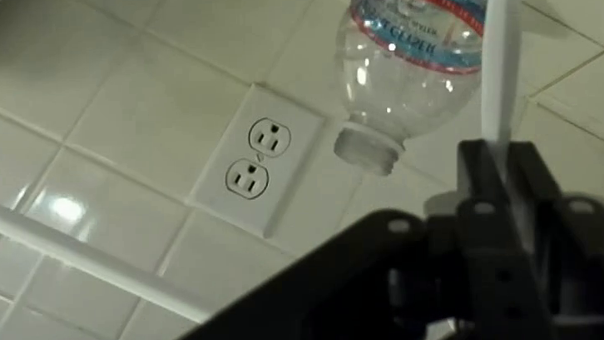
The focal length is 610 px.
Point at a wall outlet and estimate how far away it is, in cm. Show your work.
Location: (257, 160)
Endpoints: (226, 220), (288, 100)
Span in the image = √((288 - 226)² + (220 - 100)²) = 135 px
True span ≈ 11.0 cm
Depth = focal length × true span / span in the image = 610 × 11.0 / 135 = 49.7 cm
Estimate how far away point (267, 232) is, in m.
0.49
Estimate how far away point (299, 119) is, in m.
0.52
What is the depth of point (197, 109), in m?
0.50
